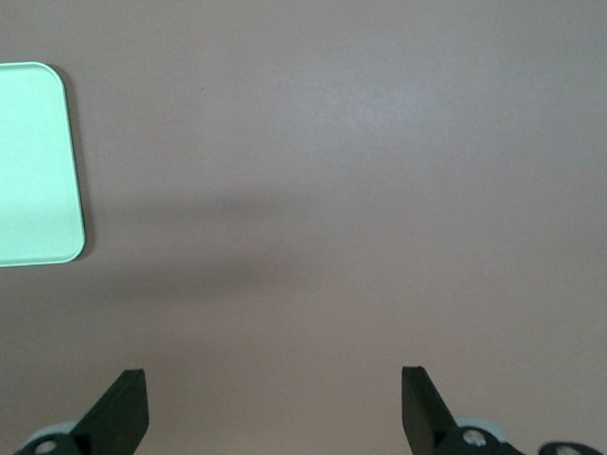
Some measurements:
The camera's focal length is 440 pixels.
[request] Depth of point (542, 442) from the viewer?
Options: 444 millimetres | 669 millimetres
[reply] 669 millimetres
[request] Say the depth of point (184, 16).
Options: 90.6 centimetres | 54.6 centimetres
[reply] 54.6 centimetres
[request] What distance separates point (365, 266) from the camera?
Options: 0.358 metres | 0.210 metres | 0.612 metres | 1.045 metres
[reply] 0.612 metres
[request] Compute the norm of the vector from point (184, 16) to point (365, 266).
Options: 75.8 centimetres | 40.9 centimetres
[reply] 40.9 centimetres
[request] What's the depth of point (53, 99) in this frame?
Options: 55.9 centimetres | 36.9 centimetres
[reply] 55.9 centimetres
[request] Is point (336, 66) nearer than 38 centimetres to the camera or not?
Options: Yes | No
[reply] No
